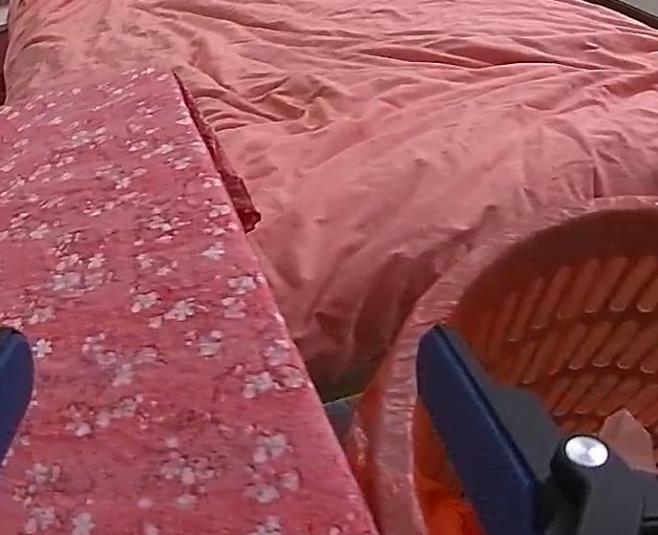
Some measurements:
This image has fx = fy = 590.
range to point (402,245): 655 mm
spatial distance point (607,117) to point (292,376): 769 mm
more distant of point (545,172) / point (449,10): point (449,10)
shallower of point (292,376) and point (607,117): point (292,376)
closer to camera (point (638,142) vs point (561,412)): point (561,412)
